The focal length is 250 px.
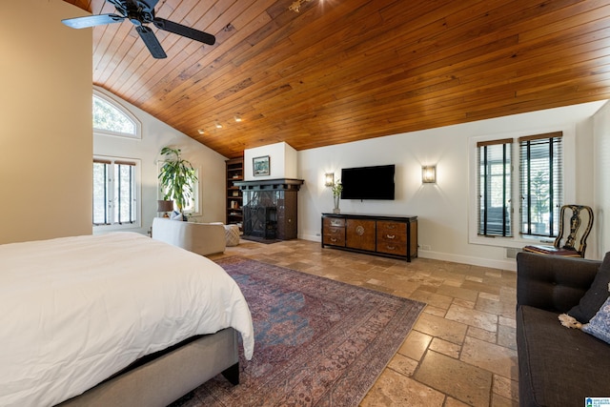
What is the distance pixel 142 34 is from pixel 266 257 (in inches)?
143

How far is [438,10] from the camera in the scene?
103 inches

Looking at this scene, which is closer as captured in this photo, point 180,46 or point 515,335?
point 515,335

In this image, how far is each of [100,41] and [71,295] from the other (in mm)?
5062

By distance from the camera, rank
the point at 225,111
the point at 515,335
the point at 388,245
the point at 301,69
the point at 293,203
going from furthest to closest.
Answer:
the point at 293,203 → the point at 225,111 → the point at 388,245 → the point at 301,69 → the point at 515,335

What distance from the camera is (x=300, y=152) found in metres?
6.83

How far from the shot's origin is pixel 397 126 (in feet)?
15.8

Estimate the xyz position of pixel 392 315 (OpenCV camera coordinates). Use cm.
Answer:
(87, 112, 250)

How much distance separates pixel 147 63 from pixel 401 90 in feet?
14.8

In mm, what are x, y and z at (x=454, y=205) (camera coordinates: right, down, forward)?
(2638, 34, 4453)

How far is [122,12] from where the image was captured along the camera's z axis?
7.41 ft

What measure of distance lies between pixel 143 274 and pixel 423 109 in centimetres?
442

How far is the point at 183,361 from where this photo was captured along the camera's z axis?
1.35 metres

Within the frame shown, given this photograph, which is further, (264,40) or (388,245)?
(388,245)

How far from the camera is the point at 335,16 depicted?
293 cm

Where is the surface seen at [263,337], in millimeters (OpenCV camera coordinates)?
(-349, 1130, 2117)

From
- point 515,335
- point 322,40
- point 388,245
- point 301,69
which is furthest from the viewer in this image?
point 388,245

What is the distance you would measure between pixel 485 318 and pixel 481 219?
2322 mm

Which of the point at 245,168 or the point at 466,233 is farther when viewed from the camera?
the point at 245,168

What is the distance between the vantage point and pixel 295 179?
6.65 meters

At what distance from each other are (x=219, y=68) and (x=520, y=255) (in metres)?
4.69

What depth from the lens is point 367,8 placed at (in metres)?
2.76

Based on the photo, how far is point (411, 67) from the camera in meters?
3.39
